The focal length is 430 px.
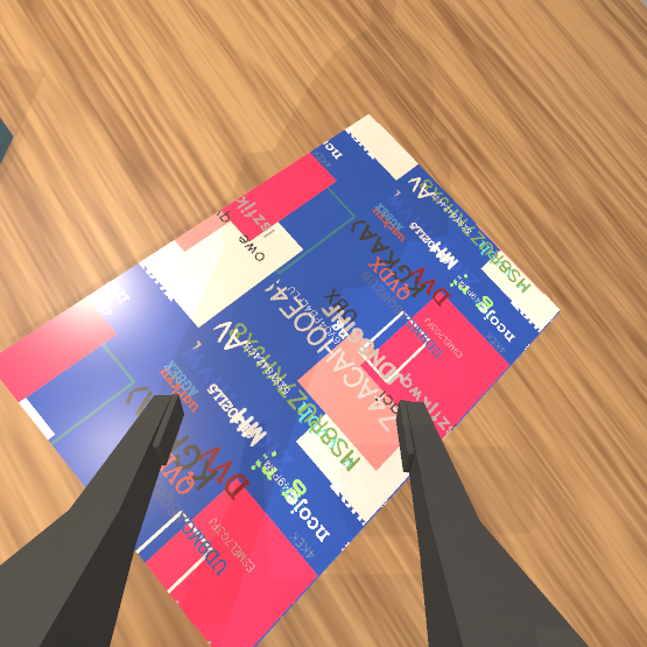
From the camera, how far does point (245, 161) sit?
25.4 centimetres

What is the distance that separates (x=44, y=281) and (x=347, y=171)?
17.1 cm

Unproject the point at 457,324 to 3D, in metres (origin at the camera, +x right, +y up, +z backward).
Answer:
(0.074, -0.001, -0.238)

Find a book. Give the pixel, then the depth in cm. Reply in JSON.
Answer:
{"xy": [282, 368], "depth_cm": 21.2}

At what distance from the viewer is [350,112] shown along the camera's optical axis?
0.279 metres

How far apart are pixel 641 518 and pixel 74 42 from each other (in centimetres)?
42.1

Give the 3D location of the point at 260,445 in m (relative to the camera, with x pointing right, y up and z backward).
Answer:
(-0.029, -0.057, -0.200)

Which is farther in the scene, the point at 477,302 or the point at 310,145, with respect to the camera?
the point at 310,145

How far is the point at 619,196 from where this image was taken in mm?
303

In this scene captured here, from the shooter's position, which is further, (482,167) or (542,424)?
(482,167)

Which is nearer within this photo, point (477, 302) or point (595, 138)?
point (477, 302)

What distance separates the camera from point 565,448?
0.240 metres

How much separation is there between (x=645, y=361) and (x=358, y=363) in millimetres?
186

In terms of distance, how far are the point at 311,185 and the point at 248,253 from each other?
5.6cm

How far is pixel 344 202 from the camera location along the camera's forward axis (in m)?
0.247

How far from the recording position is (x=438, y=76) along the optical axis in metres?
0.303

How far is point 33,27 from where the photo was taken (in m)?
0.253

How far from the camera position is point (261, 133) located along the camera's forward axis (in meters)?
0.262
